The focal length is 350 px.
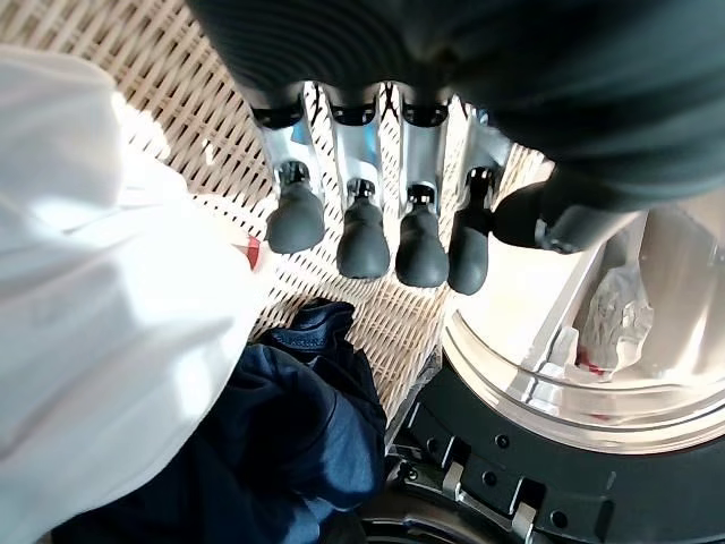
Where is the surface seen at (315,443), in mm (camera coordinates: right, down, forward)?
(-28, 77, 182)

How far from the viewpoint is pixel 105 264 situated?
0.418 ft

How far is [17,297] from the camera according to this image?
111 mm

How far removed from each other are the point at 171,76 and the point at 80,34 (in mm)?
32

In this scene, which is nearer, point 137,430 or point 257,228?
point 137,430

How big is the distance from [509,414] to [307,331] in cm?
23.3

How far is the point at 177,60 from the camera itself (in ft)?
0.507

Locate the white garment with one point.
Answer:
[102, 306]

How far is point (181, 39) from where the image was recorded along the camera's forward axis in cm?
15.3

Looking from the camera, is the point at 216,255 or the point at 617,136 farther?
the point at 216,255

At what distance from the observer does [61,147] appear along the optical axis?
0.126 m

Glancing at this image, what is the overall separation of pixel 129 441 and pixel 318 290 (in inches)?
5.68

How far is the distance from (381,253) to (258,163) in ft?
0.371

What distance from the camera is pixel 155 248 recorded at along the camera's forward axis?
0.143 metres

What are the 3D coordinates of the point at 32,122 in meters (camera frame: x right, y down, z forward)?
(-0.111, -0.056, 0.115)

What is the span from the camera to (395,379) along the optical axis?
30.4 cm

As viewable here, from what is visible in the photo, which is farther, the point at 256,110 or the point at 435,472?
the point at 435,472

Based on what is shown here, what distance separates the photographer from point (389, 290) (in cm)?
31.1
